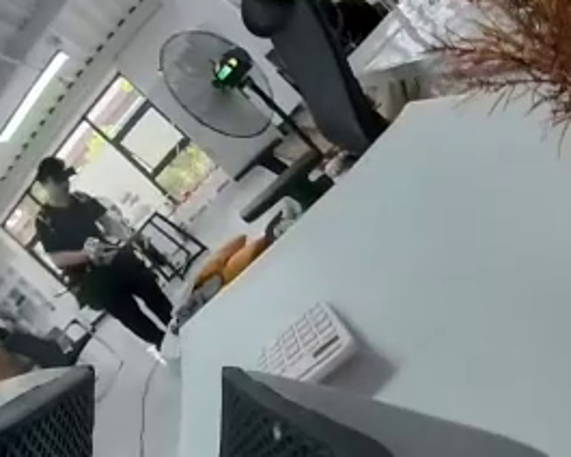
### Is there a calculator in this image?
yes

